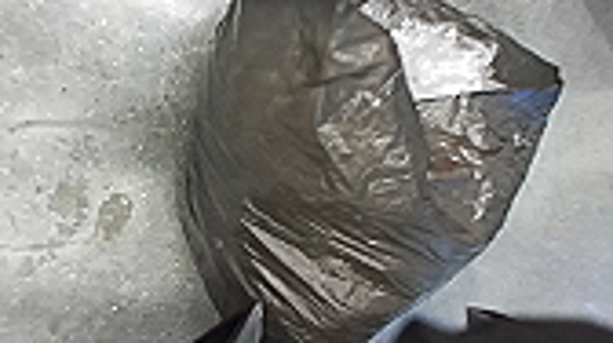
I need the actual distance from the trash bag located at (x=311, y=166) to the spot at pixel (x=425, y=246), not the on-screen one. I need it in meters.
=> 0.107
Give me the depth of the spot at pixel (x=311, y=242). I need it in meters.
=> 0.157
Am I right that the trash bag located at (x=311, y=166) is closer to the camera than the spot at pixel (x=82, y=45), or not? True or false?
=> true
